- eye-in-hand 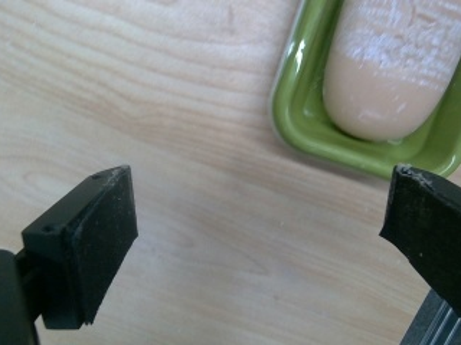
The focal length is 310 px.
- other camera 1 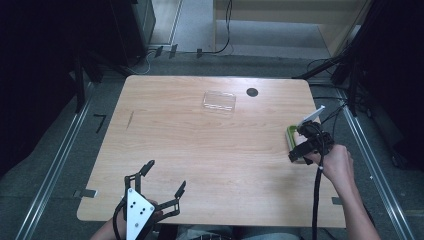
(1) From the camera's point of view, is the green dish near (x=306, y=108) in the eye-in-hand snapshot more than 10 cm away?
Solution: yep
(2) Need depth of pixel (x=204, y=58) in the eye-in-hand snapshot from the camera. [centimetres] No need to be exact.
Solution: 17 cm
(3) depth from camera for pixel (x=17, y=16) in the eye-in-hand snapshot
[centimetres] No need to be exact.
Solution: 17 cm
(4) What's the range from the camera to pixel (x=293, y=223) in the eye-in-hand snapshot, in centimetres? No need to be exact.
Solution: 18 cm
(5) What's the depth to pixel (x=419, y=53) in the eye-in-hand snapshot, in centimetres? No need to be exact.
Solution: 13 cm
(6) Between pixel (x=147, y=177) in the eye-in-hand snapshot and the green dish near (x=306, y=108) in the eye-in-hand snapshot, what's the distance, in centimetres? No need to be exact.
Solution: 10 cm
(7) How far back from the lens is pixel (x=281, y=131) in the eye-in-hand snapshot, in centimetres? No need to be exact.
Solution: 14 cm
